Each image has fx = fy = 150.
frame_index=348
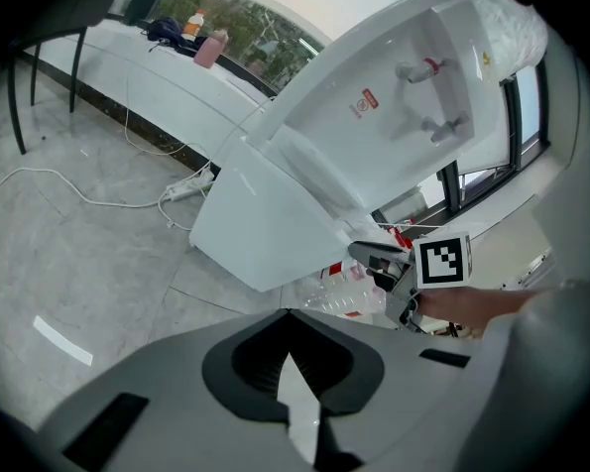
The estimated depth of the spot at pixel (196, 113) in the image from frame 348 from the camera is 38.1 cm.
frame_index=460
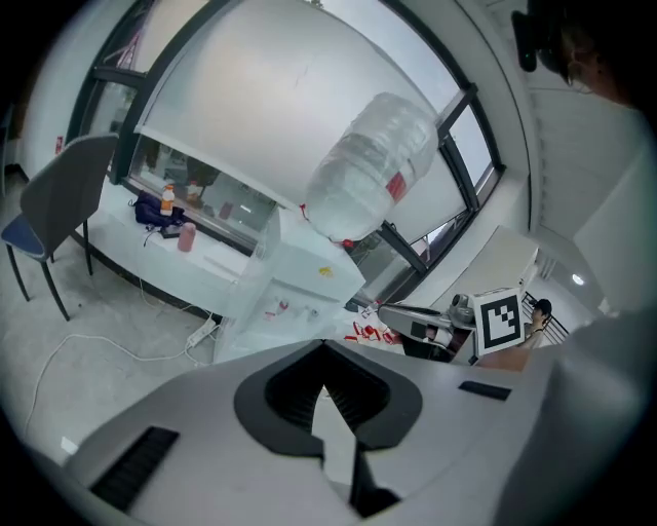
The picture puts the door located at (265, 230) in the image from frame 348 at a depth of 30.9 cm.
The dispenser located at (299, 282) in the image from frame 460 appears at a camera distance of 38.5 cm.
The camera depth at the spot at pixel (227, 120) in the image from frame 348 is 41.3 cm.
